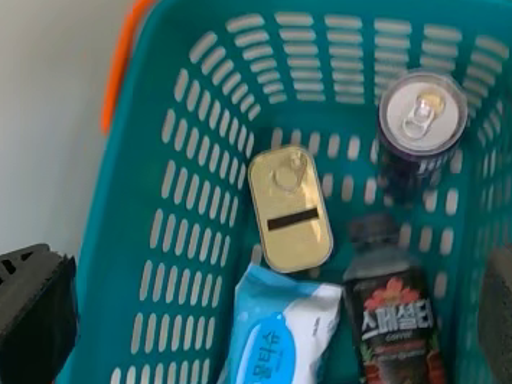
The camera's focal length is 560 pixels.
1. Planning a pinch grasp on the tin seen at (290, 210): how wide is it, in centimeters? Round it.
6 centimeters
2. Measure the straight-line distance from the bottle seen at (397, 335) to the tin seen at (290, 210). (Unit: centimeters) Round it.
13 centimeters
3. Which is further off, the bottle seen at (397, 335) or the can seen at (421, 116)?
the bottle
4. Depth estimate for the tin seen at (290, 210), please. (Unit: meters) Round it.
0.46 meters
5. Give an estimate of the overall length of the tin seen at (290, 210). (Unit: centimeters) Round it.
10 centimeters
